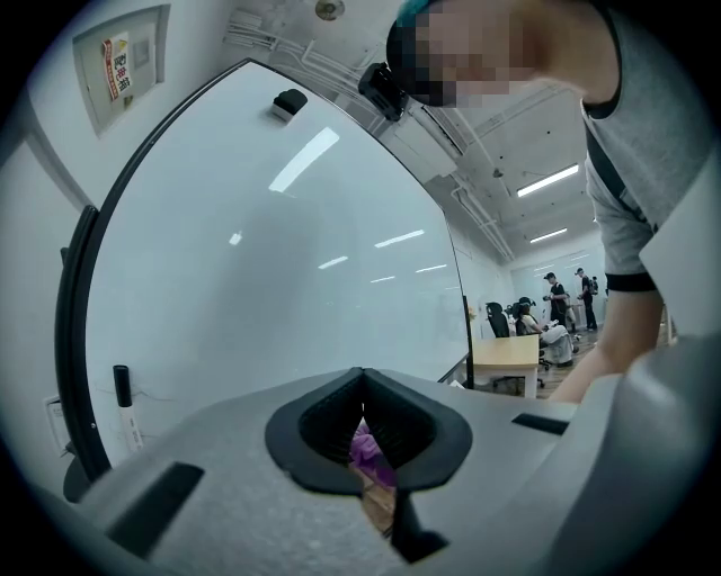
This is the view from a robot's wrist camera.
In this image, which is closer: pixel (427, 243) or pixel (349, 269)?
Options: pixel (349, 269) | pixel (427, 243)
pixel (349, 269)
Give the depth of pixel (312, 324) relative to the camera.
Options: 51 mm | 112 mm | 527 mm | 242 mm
242 mm
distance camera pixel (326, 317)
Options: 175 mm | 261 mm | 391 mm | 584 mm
261 mm
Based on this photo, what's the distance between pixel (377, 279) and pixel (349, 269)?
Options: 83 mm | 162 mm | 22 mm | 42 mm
83 mm
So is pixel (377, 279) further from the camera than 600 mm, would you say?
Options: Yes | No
No
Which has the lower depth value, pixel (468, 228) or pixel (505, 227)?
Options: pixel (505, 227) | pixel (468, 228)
pixel (468, 228)
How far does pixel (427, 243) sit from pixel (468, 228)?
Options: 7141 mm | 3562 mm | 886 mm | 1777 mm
3562 mm
